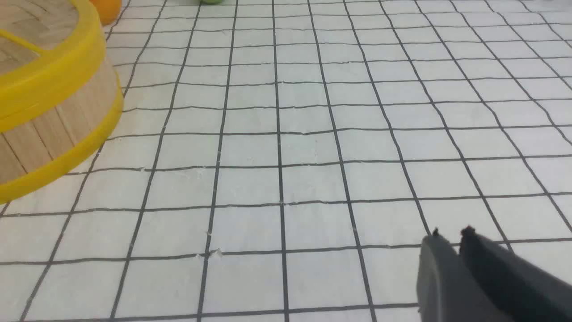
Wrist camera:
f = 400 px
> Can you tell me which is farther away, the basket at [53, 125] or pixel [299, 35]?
It would be pixel [299, 35].
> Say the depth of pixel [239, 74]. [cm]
42.4 cm from the camera.
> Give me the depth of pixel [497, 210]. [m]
Pixel [497, 210] sits about 0.284 m away.
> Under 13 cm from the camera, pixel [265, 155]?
No.
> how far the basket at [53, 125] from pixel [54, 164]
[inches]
My estimate is 1.3 in.
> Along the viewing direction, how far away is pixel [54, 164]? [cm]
Maybe 30.5 cm.
